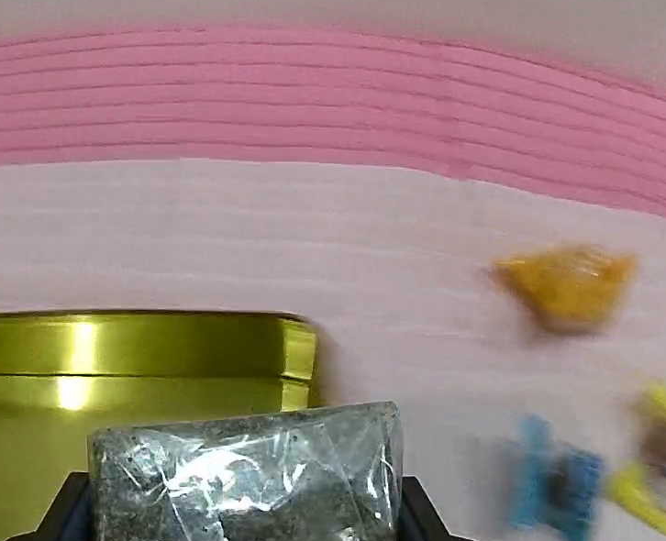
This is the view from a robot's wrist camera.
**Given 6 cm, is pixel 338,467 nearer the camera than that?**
no

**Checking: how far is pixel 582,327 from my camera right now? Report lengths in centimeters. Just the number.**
25.1

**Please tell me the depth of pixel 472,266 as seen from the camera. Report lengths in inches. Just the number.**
10.5

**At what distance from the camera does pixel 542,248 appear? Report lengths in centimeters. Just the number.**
27.9

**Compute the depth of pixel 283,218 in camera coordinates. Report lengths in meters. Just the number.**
0.271

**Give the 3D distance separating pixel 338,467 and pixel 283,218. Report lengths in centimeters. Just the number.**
18.1

